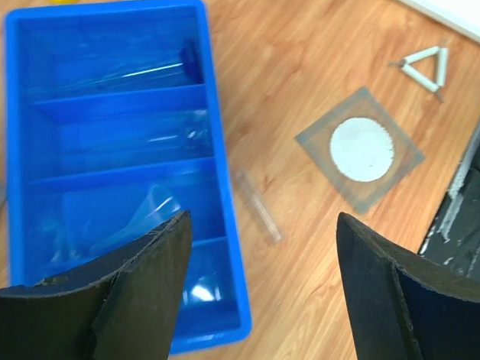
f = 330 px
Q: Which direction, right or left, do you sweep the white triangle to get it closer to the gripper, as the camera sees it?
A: left
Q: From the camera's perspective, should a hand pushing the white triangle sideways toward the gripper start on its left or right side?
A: right
